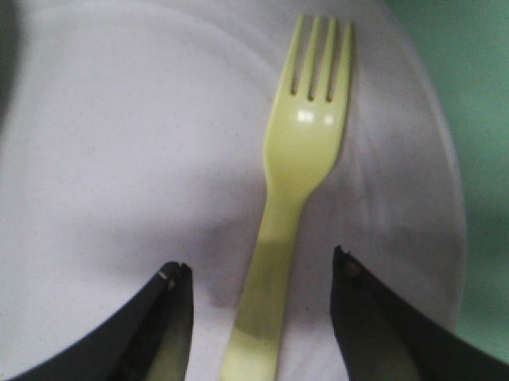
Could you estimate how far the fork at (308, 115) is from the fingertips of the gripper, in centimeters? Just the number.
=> 5.7
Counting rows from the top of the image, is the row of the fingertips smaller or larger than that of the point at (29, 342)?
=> smaller
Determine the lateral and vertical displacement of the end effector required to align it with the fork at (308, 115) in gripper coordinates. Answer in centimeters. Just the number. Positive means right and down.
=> [1.5, -4.6]
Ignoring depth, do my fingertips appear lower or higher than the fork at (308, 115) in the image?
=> lower
